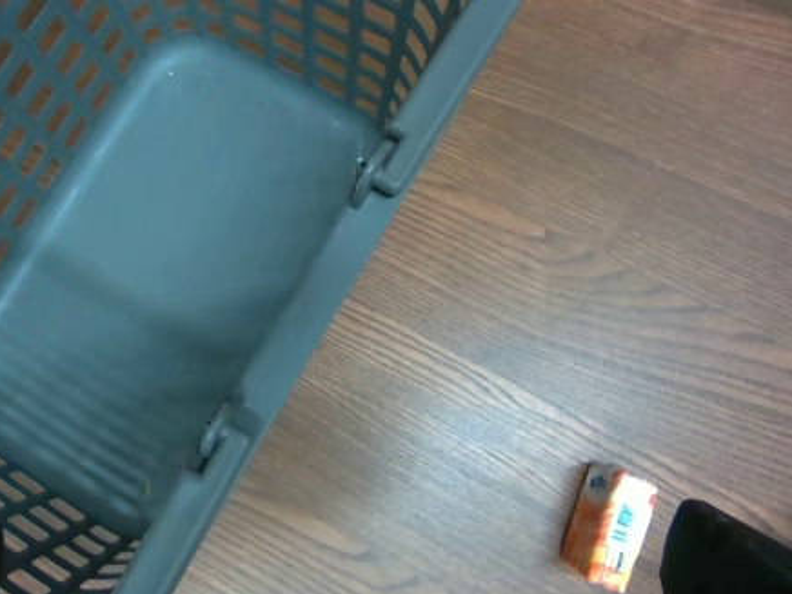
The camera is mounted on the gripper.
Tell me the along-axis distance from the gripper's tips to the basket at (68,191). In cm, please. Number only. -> 40.0
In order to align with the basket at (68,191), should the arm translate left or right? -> left
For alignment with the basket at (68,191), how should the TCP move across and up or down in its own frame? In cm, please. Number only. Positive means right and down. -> [-19.9, 3.6]
